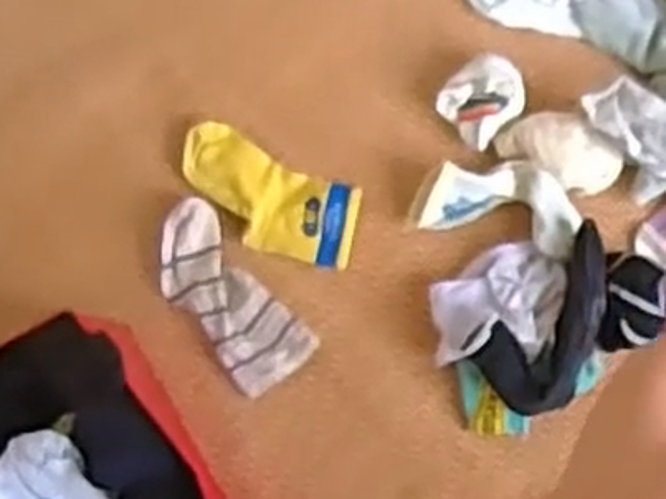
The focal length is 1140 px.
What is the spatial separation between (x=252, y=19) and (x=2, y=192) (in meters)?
0.244

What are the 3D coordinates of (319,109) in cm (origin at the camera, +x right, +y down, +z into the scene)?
(-1.0, -10.9, 89.8)

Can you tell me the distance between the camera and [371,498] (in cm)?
84.4

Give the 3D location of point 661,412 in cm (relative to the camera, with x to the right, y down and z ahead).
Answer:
(9.9, 4.9, 33.5)

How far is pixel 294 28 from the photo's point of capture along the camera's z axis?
3.004ft

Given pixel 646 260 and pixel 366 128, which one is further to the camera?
pixel 366 128

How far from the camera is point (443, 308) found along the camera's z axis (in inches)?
32.40

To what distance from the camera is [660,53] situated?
83.0 cm

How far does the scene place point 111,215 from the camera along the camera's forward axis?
932 mm

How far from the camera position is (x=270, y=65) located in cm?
91.6

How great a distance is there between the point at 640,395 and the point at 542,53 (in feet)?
1.874

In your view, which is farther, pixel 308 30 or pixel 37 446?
pixel 308 30

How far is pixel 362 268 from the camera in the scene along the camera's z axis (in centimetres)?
86.8

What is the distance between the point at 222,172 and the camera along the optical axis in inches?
35.35

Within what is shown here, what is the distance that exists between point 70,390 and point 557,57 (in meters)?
0.438

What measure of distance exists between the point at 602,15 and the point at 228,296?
353 millimetres

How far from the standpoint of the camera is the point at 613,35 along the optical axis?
84.7cm

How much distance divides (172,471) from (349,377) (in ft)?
0.492

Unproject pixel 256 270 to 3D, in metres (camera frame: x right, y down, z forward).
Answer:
(-0.057, 0.016, 0.883)

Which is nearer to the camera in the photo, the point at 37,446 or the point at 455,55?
the point at 37,446

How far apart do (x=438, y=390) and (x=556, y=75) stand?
0.855ft
